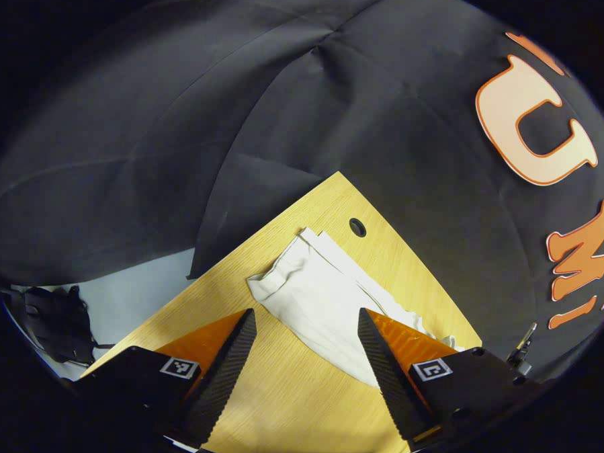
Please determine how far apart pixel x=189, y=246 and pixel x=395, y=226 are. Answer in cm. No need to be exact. 76
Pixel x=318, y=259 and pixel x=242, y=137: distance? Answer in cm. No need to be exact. 34
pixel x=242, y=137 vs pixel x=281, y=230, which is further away pixel x=242, y=137
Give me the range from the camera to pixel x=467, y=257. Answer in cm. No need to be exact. 49
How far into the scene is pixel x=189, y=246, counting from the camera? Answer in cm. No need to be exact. 78
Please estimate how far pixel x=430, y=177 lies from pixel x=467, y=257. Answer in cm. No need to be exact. 30
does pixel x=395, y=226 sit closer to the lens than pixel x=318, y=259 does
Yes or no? no
